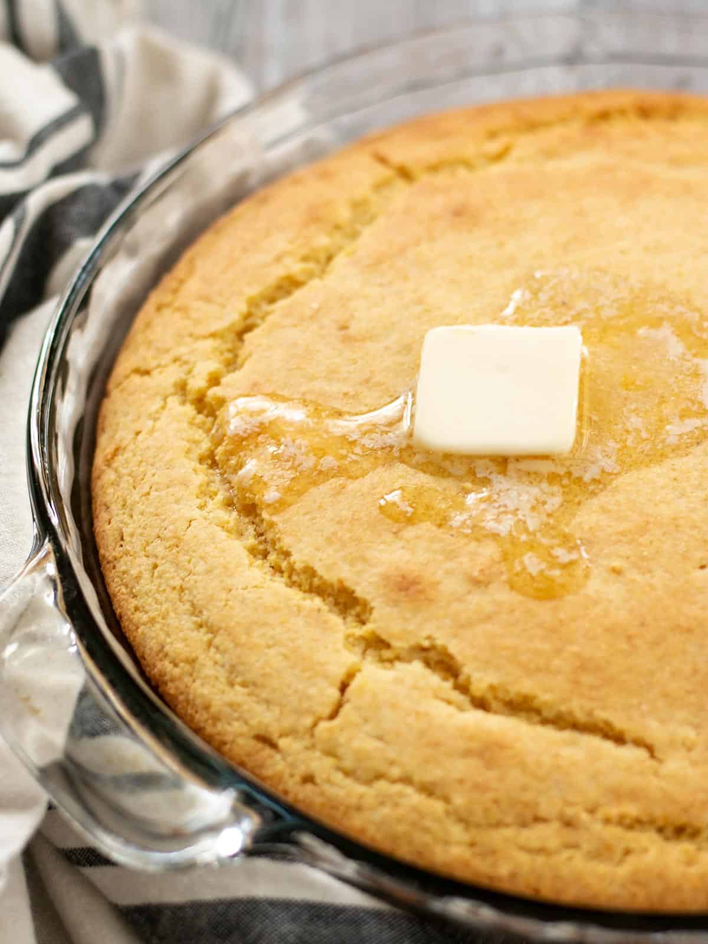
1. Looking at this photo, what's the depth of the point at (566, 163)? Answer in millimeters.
Estimated at 406 millimeters.
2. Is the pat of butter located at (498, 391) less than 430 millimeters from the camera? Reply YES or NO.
YES
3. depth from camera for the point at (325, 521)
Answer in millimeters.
Estimated at 338 millimeters.
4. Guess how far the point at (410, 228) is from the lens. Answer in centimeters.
Around 39.2 centimeters.
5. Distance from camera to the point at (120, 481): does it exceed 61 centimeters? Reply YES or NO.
NO
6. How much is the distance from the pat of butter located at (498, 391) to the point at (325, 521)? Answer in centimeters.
4.8 centimeters
